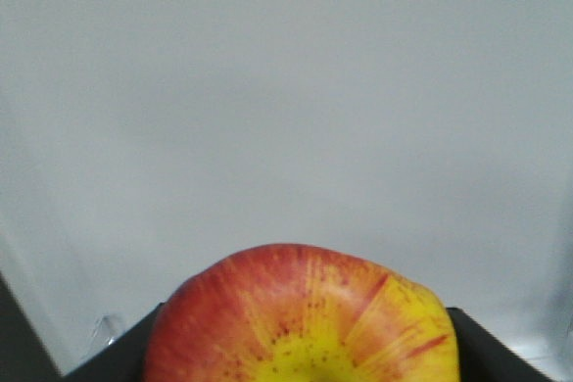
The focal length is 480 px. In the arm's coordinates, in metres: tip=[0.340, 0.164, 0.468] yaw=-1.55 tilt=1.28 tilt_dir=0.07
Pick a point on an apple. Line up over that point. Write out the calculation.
Apple: at (303, 361)
Spot straight below the gripper: (310, 340)
Gap right in the image ~ 0.002 m
Gap up in the image ~ -0.024 m
Image right, in the arm's axes = (cos(yaw), sin(yaw)) = (cos(-1.55), sin(-1.55)) = (0.021, -1.000)
Image up, in the arm's axes = (-sin(yaw), cos(yaw)) = (1.000, 0.021)
Move = gap right * image right + gap up * image up = 0.002 * (0.021, -1.000) + (-0.024) * (1.000, 0.021) = (-0.024, -0.003) m
Goal = tip + move = (0.340, 0.164) + (-0.024, -0.003) = (0.316, 0.161) m
Distance to move = sqrt((-0.024)**2 + (-0.003)**2) = 0.024 m
Lined up to begin with (within 0.02 m)? 0.024 >= 0.02, so no
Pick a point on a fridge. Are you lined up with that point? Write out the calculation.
Fridge: at (313, 127)
Spot straight below the gripper: (310, 340)
Gap right in the image ~ 0.001 m
Gap up in the image ~ 0.117 m
Image right, in the arm's axes = (cos(yaw), sin(yaw)) = (cos(-1.55), sin(-1.55)) = (0.021, -1.000)
Image up, in the arm's axes = (-sin(yaw), cos(yaw)) = (1.000, 0.021)
Move = gap right * image right + gap up * image up = 0.001 * (0.021, -1.000) + 0.117 * (1.000, 0.021) = (0.117, 0.001) m
Goal = tip + move = (0.340, 0.164) + (0.117, 0.001) = (0.457, 0.165) m
Distance to move = sqrt(0.117**2 + 0.001**2) = 0.117 m
Lined up (within 0.02 m)? 0.117 >= 0.02, so no
